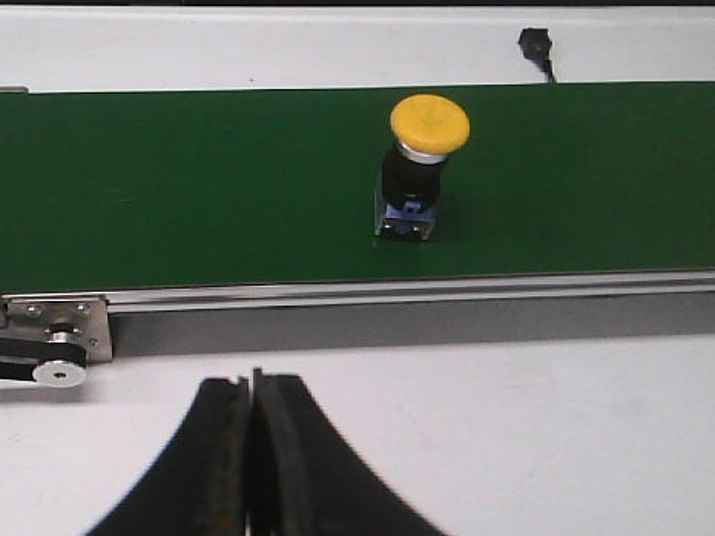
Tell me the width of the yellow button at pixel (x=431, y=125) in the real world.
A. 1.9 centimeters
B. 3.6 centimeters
B. 3.6 centimeters
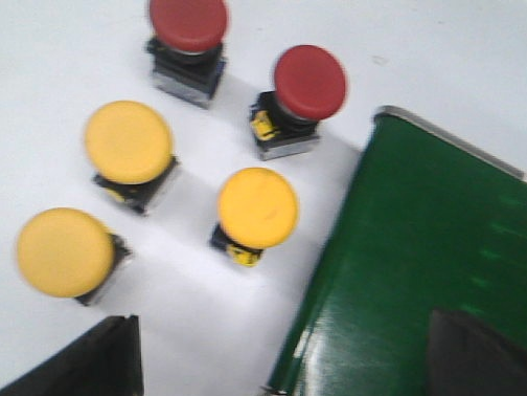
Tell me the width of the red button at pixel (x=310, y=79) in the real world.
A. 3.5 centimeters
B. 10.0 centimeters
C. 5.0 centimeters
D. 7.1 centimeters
A. 3.5 centimeters
